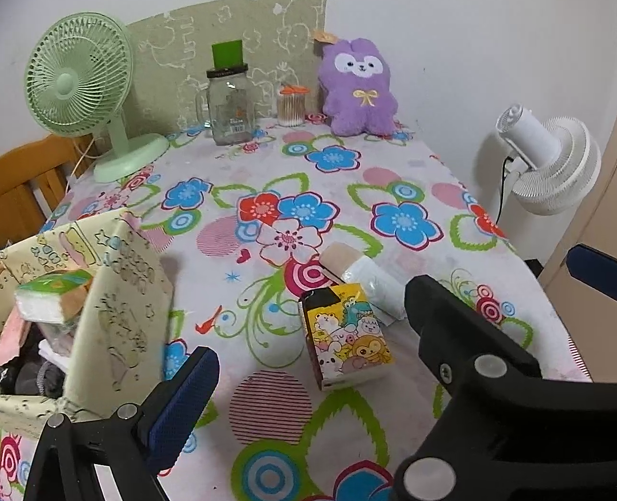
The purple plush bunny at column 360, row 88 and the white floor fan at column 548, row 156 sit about 0.467 metres from each other.
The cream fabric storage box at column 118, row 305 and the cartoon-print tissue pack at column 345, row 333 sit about 0.152 metres from each other.
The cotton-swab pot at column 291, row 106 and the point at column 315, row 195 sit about 0.266 metres from each other.
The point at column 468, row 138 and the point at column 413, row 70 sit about 0.257 metres from each other.
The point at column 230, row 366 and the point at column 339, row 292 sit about 0.101 metres from each other.
